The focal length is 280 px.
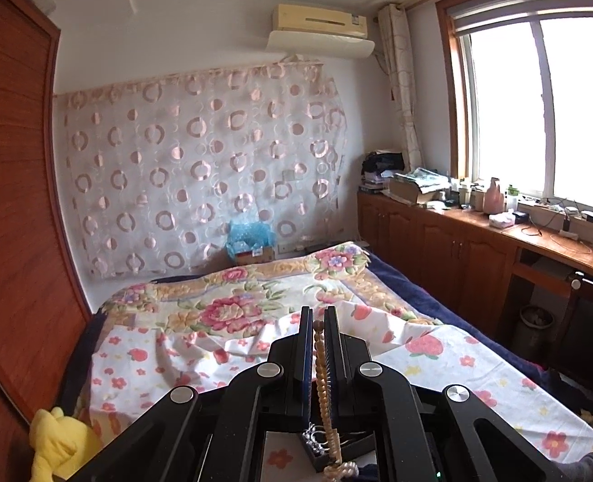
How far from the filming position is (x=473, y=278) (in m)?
1.364

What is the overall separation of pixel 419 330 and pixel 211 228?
5.675ft

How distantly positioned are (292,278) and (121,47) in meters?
2.163

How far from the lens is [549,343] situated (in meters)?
1.051

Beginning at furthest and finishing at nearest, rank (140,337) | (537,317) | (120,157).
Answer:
1. (120,157)
2. (537,317)
3. (140,337)

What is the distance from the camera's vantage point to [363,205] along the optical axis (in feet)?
7.730

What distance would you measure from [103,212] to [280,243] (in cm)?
146.0

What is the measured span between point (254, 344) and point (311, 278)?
1.844ft

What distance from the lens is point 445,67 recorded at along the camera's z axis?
5.180 ft

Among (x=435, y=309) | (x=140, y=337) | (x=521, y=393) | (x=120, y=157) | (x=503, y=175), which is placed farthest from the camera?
(x=120, y=157)

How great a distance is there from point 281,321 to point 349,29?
2.249m

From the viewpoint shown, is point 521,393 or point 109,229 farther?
point 109,229

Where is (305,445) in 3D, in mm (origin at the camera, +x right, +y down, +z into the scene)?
(6, 267, 295)

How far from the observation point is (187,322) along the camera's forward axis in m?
1.098

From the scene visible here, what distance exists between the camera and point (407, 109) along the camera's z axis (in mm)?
1946

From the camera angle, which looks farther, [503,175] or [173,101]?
[173,101]

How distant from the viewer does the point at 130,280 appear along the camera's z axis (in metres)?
1.950

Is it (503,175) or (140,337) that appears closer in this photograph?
(140,337)

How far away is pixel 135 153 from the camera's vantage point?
1722 mm

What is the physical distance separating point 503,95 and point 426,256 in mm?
1296

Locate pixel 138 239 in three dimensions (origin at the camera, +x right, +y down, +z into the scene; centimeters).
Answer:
(-121.1, -1.3, 190.1)

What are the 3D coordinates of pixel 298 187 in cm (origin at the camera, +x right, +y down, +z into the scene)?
(1.6, -42.6, 221.1)

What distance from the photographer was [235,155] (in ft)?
6.557
